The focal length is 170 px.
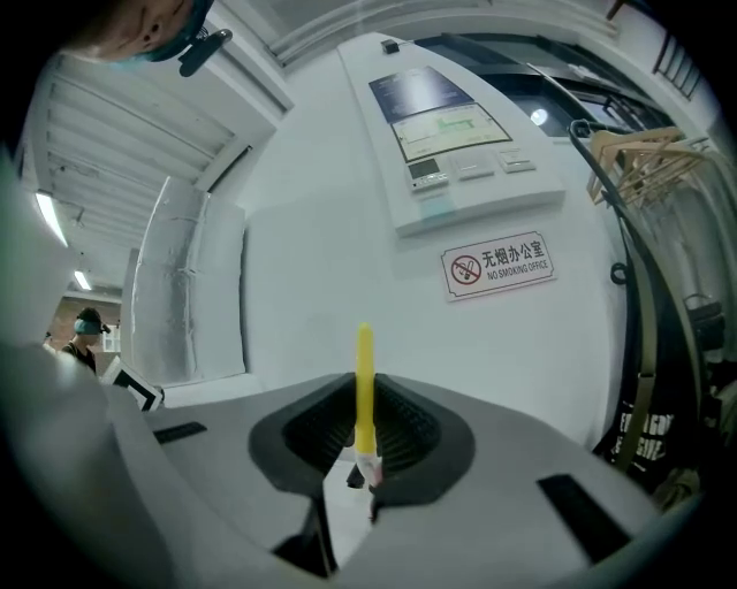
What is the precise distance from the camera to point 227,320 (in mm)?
503

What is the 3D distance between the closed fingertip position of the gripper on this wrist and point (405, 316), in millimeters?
282

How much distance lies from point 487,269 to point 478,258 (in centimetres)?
3.2

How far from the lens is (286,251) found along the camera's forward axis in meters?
0.538

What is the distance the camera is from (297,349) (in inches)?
18.22

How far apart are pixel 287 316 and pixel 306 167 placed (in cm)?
57.8

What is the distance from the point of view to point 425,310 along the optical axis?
36.1 centimetres

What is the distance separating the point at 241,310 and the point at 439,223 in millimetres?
729

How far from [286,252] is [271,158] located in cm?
66.7

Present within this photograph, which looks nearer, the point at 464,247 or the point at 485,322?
the point at 485,322

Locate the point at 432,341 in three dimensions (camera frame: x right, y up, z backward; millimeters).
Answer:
(134, -105, -345)

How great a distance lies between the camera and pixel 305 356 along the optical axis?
450mm

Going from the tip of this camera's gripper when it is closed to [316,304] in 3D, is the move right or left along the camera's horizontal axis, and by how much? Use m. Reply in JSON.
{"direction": "left", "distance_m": 0.136}

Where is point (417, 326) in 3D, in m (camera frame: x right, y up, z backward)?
(0.105, -0.075, -0.362)

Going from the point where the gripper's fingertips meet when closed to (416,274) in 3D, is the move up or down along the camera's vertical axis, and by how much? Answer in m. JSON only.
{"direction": "up", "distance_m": 0.091}

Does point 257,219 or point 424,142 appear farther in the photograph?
point 257,219

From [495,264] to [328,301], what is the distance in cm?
40.6

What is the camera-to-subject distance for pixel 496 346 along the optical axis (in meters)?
0.293

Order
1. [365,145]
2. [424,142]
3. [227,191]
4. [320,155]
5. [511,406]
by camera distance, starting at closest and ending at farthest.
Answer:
[511,406] < [424,142] < [365,145] < [320,155] < [227,191]

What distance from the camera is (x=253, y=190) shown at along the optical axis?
71.8 centimetres

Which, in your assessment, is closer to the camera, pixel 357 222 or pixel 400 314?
pixel 400 314

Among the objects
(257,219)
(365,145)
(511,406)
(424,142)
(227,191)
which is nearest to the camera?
(511,406)

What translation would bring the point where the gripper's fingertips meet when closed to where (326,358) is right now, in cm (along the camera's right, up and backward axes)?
(-10.2, -12.1, -32.0)

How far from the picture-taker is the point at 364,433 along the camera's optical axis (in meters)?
0.097

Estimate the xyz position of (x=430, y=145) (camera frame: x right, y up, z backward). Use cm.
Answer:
(16.0, 38.0, -36.1)

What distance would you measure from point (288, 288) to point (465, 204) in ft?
1.706

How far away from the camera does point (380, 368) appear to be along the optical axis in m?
0.374
